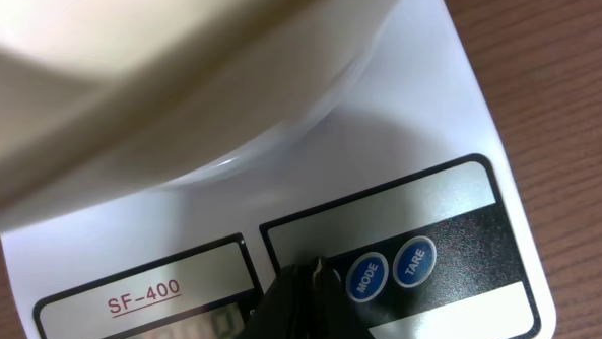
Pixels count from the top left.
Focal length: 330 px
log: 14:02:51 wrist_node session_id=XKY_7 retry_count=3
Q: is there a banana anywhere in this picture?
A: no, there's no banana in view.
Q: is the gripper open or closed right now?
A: it looks closed, though the dark shape at the bottom edge is too dim to be certain.
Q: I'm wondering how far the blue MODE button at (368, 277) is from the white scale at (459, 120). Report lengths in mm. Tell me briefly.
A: My estimate is 51 mm.
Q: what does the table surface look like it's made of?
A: it looks like it's made of brown wood or something with a wood grain finish.
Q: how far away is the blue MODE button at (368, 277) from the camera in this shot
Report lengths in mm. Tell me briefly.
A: About 93 mm from the camera.
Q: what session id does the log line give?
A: the session id in the log line is XKY_7.
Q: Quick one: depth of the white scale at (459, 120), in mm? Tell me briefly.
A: It's roughly 91 mm from the lens.
